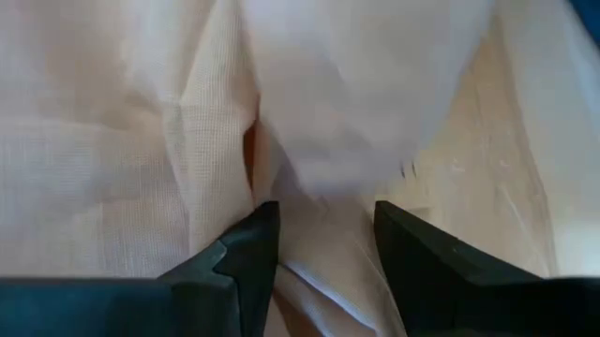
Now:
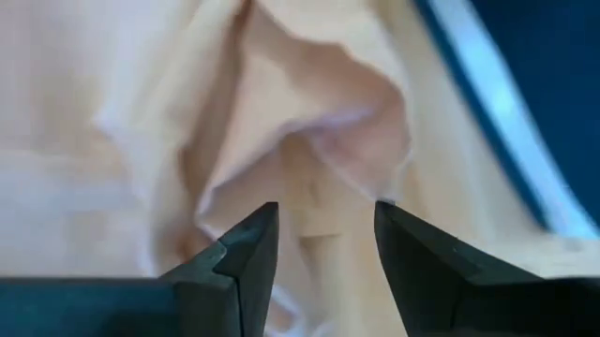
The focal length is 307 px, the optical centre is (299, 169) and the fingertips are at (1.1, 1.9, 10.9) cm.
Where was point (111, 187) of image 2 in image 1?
[152, 162]
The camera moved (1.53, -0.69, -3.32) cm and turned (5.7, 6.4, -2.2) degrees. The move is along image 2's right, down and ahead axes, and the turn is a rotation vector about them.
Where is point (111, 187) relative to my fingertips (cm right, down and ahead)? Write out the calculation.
Match in image 1: (152, 162)
Lens distortion: too large to triangulate
Estimated depth ≈ 13.1 cm
Right of the camera = (x − centre x) × depth / focal length = (111 − 299) × 13.1 / 307 = -8.0 cm
Down from the camera = (y − centre y) × depth / focal length = (187 − 169) × 13.1 / 307 = 0.8 cm
From the fingertips = (right, down, depth) − fingertips = (-8.0, 0.8, 13.1) − (1.1, 1.9, 10.9) = (-9.1, -1.1, 2.2) cm
Would the fingertips close on that exact spot? no
